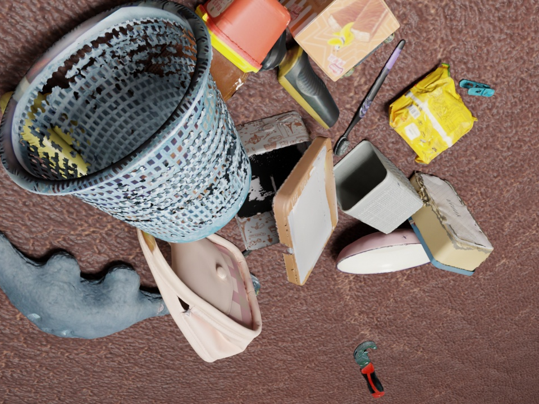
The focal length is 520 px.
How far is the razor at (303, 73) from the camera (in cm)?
65.7
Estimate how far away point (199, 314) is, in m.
0.686
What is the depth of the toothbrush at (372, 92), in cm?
71.7
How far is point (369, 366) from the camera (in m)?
1.239
